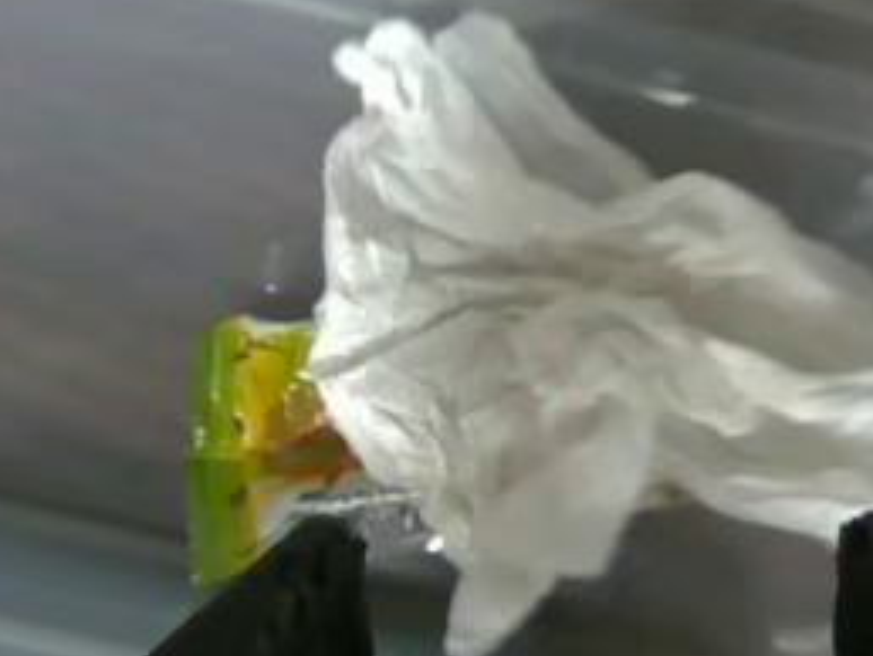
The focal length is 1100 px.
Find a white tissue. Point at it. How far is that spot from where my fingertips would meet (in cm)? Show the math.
Where the fingertips would meet: pixel (578, 573), depth ≈ 9.5 cm
White tissue: pixel (600, 346), depth ≈ 18.9 cm
Forward = object depth − fingertip depth = 18.9 − 9.5 = 9.4 cm
Right of the fingertips ≈ 0.3 cm
Down from the fingertips ≈ -0.6 cm
Distance = √(forward² + right² + down²) = √(9.4² + 0.3² + (-0.6)²) = 9.4 cm
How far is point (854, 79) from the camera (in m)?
0.250
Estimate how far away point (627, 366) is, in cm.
18.7
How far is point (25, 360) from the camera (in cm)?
22.7
